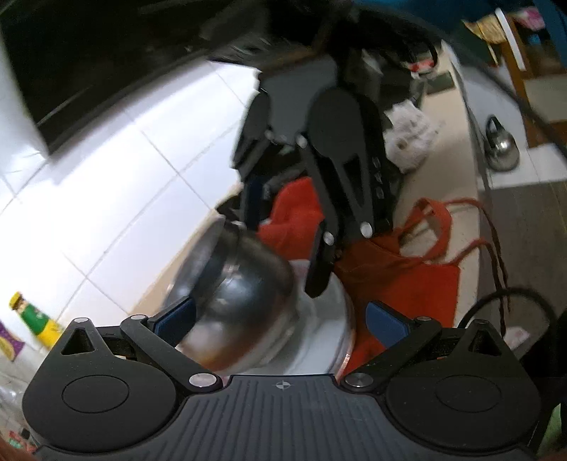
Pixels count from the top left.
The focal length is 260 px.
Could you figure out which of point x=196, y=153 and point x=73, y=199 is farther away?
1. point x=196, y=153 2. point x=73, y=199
1
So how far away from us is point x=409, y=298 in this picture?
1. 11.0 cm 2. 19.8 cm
2
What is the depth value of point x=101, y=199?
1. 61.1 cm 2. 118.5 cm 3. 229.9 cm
1
